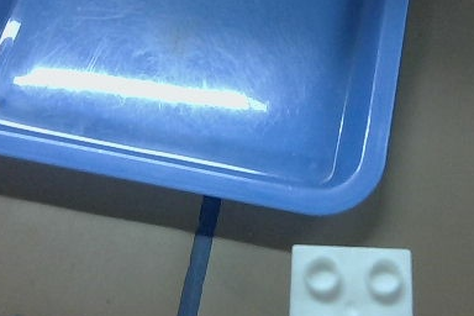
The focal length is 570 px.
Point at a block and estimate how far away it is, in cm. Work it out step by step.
Location: (351, 294)
Endpoints: (291, 308), (411, 313)
Span in pixels = sqrt((411 - 291)^2 + (313 - 308)^2) = 120 px
Real span ≈ 3.1 cm
Distance = focal length * real span / span in pixels = 570 * 3.1 / 120 = 14.7 cm
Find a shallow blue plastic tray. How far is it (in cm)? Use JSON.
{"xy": [96, 41], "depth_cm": 34.0}
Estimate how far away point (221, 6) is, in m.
0.353
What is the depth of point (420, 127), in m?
0.330
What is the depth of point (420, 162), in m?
0.322
